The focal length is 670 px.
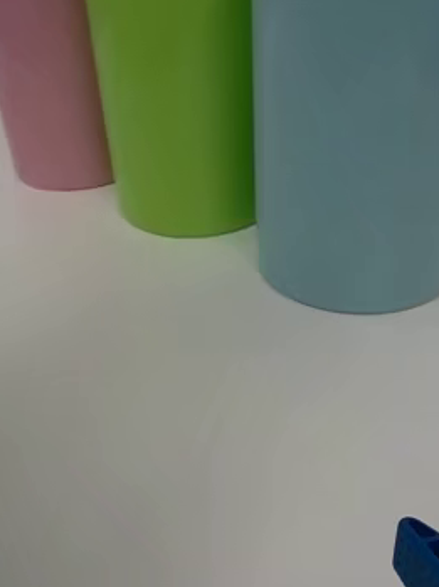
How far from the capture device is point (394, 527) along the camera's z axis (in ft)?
1.09

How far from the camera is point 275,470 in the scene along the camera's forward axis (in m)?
0.37

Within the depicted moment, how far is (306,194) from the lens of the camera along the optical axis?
45.2cm

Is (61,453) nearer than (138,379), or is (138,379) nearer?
(61,453)

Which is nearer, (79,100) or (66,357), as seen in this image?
(66,357)

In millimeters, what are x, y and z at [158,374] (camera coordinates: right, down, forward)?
(-40, 54, 435)

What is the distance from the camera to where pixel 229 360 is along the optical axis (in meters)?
0.45

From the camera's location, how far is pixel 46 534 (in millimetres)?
330

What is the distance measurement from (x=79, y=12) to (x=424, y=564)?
1.847 ft

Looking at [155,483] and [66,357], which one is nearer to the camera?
[155,483]

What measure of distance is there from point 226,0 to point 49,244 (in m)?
0.25

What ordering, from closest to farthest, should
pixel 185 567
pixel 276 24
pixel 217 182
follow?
pixel 185 567 → pixel 276 24 → pixel 217 182

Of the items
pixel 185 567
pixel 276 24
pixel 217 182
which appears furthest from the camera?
pixel 217 182

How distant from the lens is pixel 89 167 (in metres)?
0.67

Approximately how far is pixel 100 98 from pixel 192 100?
0.15 m

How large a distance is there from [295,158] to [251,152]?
12.1 centimetres

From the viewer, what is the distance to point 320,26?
15.24 inches

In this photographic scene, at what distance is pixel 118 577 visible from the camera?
30.9cm

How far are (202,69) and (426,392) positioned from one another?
11.02 inches

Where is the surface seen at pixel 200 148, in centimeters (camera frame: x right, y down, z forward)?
(-1.6, -11.4, 54.2)

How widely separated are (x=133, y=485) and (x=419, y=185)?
9.94 inches

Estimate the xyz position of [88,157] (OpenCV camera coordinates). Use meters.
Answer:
(-0.130, -0.134, 0.660)

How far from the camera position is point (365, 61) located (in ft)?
1.28
